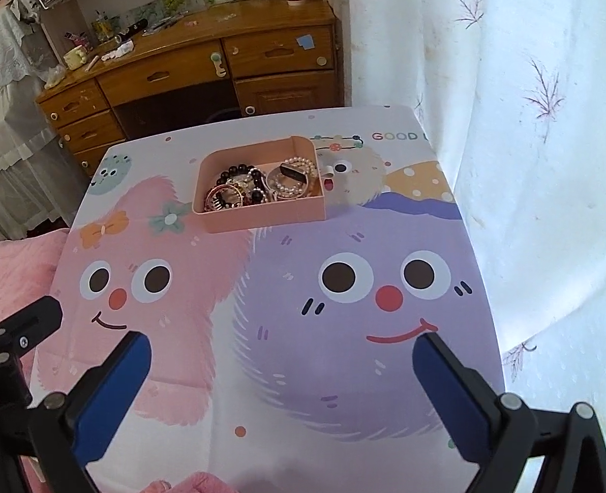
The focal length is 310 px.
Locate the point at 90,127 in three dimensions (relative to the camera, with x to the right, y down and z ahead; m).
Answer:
(-0.852, -0.485, 0.983)

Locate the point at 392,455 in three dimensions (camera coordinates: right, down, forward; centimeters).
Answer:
(9.7, 21.6, 26.2)

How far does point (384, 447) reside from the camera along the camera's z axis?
268mm

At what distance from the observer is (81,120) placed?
0.946 meters

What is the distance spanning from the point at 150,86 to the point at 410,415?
113.6cm

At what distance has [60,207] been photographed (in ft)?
3.823

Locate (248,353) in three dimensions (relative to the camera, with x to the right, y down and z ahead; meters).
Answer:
(-0.060, 0.122, 0.337)

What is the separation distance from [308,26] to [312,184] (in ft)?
2.058

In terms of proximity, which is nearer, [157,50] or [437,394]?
[437,394]

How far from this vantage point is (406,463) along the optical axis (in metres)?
0.256

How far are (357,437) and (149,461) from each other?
0.789ft

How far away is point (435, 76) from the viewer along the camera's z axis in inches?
14.88

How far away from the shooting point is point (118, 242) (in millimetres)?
441

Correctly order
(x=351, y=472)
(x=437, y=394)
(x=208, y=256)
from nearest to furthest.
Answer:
(x=437, y=394) < (x=351, y=472) < (x=208, y=256)

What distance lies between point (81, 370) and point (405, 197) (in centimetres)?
52.8

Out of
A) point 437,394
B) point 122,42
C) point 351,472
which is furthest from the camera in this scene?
point 122,42

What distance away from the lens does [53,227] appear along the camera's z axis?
4.290 feet

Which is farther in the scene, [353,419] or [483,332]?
[483,332]

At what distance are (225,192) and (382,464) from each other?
0.413 metres

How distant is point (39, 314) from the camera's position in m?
0.107

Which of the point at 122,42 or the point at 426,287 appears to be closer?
the point at 426,287

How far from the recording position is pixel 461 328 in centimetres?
32.6

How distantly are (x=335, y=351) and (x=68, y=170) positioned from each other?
4.884 feet
